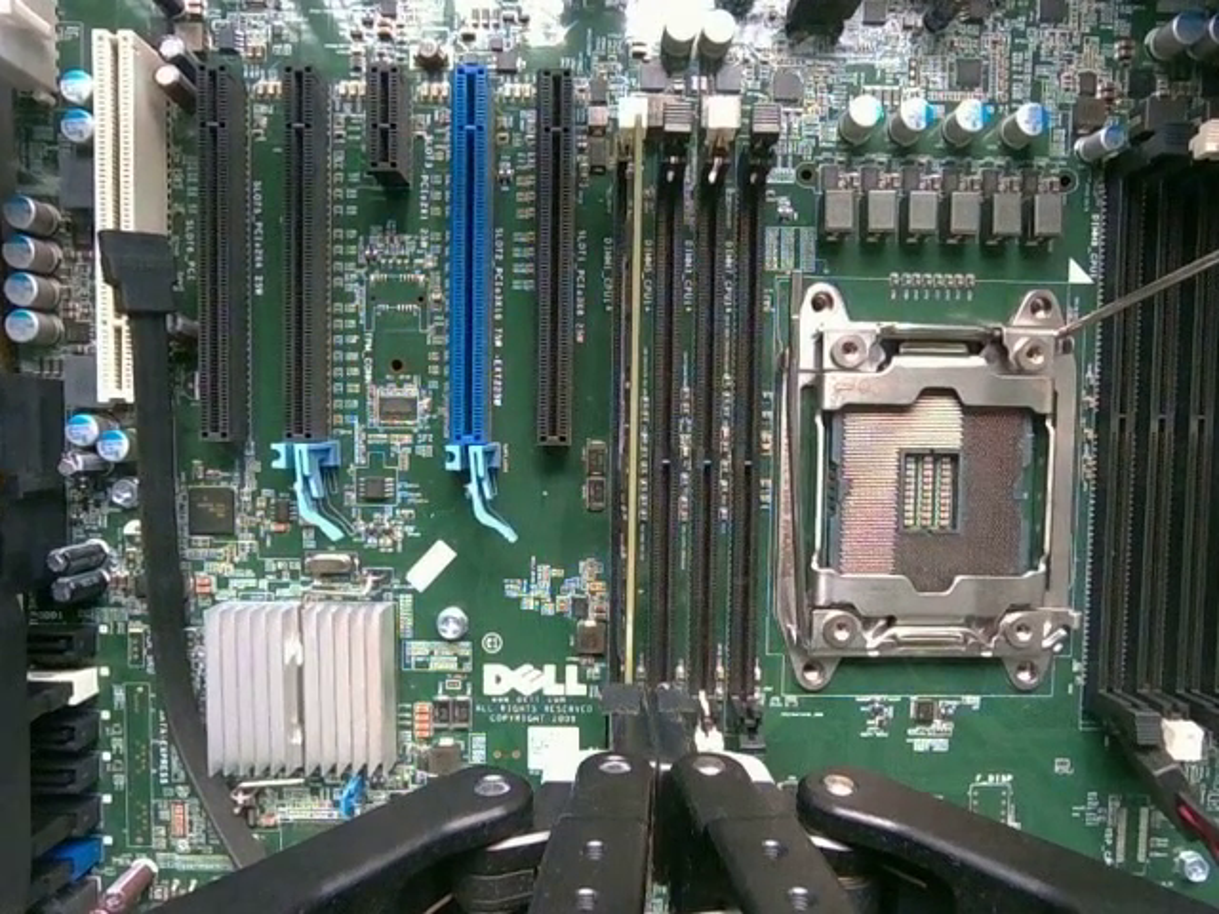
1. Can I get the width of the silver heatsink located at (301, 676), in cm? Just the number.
4.6
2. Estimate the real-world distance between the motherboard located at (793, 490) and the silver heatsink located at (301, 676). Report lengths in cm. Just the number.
13.2
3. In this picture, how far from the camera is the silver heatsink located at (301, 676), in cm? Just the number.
18.8
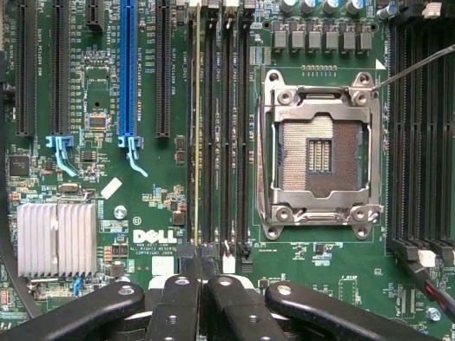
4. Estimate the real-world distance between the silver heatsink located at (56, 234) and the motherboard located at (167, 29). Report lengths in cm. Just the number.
14.0
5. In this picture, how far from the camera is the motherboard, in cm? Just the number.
20.5
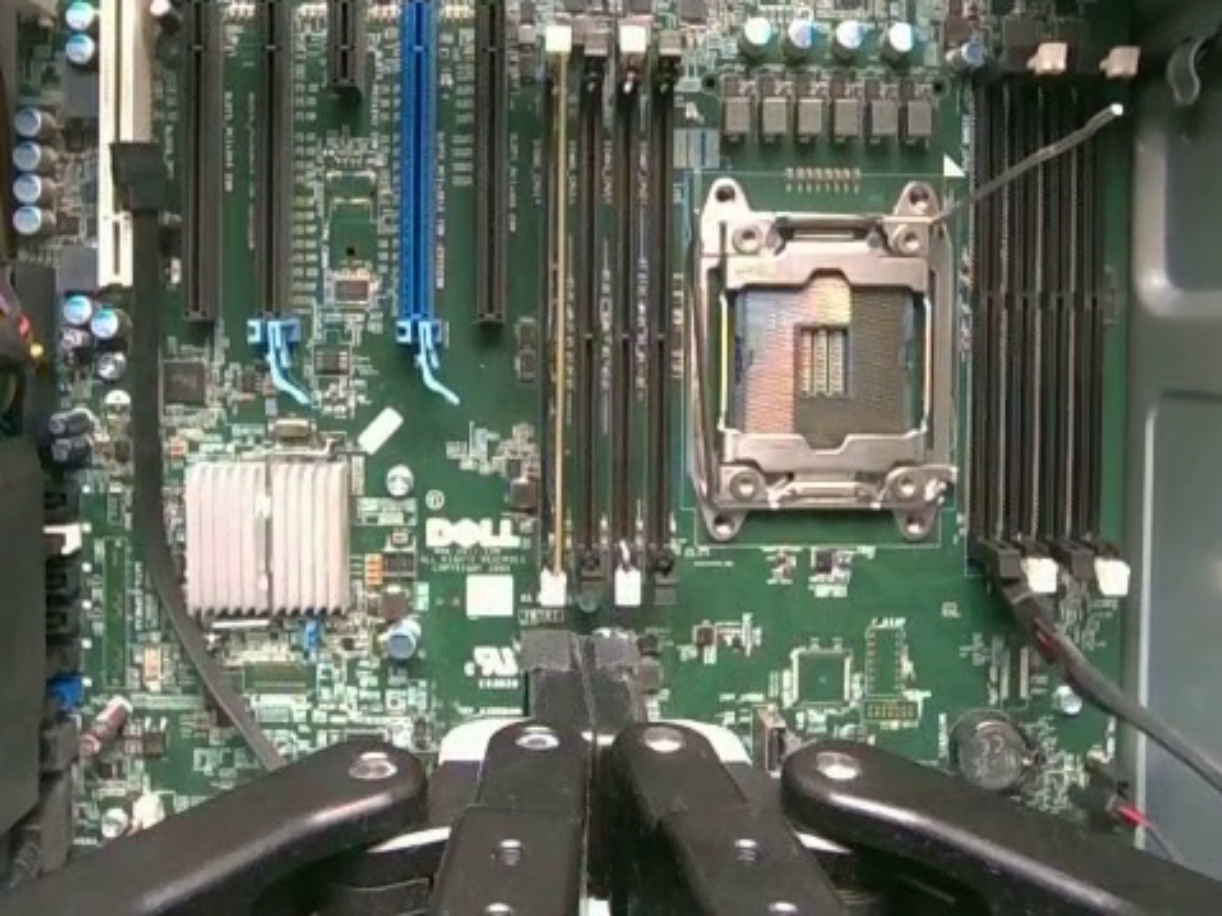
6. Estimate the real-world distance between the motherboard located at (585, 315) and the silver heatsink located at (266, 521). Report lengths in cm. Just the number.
10.8
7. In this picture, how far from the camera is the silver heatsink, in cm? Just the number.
28.5
